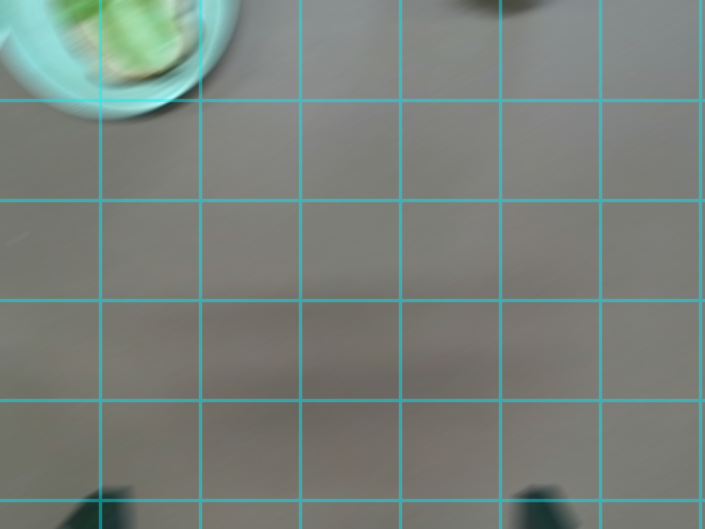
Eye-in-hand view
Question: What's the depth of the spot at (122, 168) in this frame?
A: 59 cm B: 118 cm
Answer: A

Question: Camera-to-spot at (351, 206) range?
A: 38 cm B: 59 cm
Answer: B

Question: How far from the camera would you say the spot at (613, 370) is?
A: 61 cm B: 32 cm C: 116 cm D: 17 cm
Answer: A

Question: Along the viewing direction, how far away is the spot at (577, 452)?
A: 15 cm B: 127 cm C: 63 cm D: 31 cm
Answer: C

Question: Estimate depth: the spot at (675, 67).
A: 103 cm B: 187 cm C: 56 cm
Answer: C

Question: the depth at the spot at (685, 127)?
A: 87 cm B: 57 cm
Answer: B

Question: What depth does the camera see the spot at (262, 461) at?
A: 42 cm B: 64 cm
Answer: B

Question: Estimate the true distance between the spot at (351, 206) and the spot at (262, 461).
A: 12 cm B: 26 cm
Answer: B

